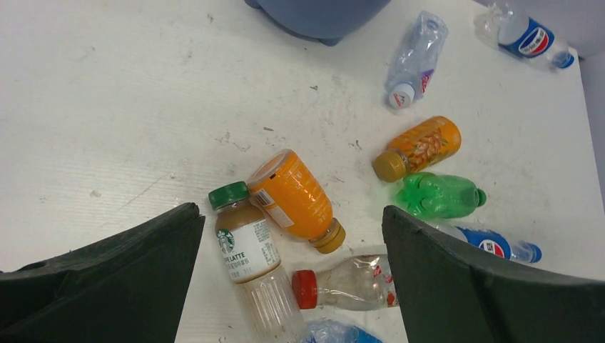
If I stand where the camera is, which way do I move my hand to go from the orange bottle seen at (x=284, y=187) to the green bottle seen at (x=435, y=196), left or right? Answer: right
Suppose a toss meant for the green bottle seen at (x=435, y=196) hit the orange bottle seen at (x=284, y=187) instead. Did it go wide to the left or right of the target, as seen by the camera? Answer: left
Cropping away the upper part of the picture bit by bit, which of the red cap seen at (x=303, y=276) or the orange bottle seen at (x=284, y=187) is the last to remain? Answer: the red cap
